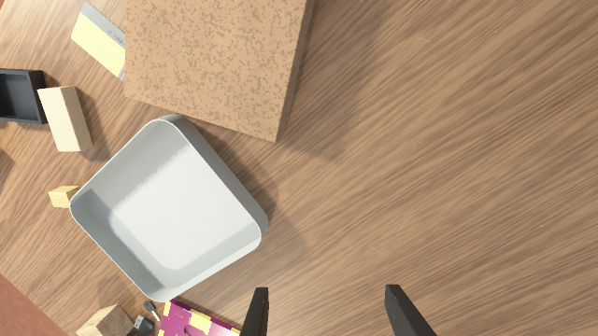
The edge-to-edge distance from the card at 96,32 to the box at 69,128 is 5 cm.
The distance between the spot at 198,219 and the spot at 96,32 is 27 cm.
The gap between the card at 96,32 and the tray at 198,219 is 6 cm.
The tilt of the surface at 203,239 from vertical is 90°.
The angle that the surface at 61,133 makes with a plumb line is 90°.
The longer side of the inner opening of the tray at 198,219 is 24 cm.
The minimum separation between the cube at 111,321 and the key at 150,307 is 5 cm.
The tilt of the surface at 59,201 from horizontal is 0°.
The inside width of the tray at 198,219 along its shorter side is 20 cm.
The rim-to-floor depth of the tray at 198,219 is 3 cm.
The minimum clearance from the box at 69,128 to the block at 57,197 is 6 cm.
